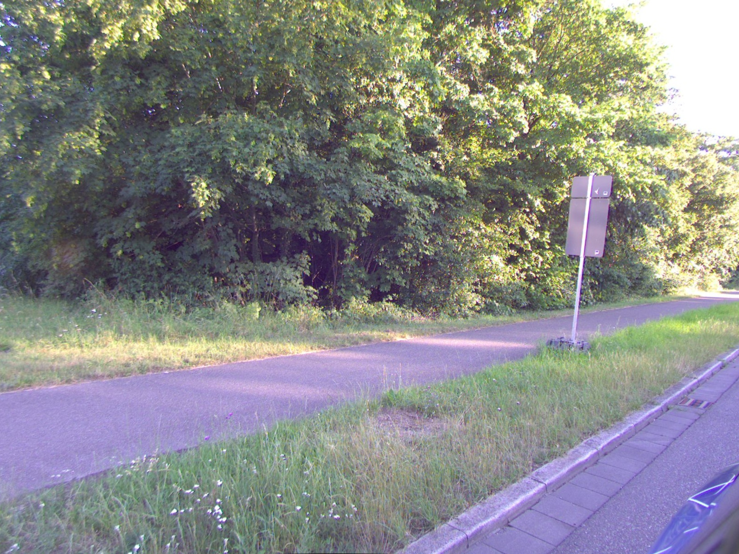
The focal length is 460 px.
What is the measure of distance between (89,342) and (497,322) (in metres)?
8.90

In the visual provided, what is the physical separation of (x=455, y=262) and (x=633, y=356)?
20.3 feet

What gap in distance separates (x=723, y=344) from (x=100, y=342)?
10999 mm

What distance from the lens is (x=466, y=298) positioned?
1275cm

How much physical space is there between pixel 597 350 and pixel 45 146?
10.3 meters

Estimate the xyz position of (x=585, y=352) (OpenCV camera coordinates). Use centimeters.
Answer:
(332, 113, 736)

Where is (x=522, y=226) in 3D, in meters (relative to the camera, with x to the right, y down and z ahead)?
(5.07, -1.63, 15.73)

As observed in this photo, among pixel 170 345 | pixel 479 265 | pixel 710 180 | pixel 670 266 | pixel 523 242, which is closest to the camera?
pixel 170 345

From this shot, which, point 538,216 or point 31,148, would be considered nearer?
point 31,148

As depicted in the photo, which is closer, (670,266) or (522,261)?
(522,261)

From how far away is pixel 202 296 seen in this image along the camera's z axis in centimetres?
1095

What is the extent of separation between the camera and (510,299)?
14.9 meters

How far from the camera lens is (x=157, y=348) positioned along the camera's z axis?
648 centimetres

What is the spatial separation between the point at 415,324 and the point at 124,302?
20.3ft

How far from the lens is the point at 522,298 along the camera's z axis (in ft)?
48.6

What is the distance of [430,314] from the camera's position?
40.7ft

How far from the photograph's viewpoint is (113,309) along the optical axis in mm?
7819

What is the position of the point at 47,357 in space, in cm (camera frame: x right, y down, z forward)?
(-417, 100, 566)

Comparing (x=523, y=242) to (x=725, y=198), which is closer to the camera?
(x=523, y=242)

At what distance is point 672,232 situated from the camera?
1034 inches

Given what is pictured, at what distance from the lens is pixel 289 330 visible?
8368 millimetres

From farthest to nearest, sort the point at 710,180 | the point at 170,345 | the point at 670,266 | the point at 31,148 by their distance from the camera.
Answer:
the point at 710,180 → the point at 670,266 → the point at 31,148 → the point at 170,345

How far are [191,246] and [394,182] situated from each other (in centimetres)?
481
